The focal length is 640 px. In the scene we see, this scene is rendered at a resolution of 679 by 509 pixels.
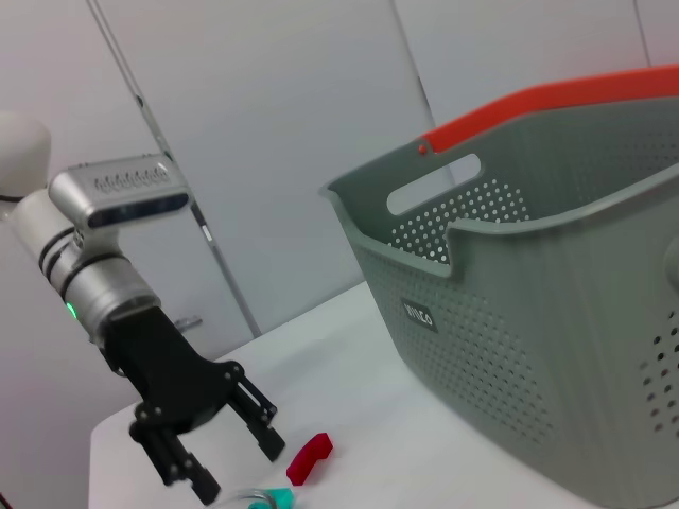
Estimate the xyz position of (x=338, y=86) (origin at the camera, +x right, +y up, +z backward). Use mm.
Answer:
(-10, 233, -882)

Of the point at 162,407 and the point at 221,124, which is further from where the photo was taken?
the point at 221,124

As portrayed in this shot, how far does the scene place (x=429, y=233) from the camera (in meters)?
0.67

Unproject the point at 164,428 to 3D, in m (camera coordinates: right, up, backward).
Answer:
(-0.131, -0.125, -0.469)

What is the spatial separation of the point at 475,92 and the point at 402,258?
1.444 ft

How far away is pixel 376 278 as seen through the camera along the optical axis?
0.56 m

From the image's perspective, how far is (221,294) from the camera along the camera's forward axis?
34.78 inches

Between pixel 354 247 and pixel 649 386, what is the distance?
0.28m

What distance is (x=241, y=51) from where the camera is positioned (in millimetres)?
830

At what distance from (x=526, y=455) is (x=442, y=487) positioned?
0.225 feet

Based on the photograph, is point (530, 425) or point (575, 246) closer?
point (575, 246)

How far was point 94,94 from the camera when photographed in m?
0.78

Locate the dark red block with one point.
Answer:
(308, 456)

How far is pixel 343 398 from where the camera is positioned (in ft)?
2.12

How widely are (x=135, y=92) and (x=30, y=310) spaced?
302mm

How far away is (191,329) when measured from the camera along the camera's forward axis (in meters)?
0.88

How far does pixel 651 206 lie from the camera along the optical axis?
31.4 cm

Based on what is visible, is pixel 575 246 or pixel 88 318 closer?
pixel 575 246
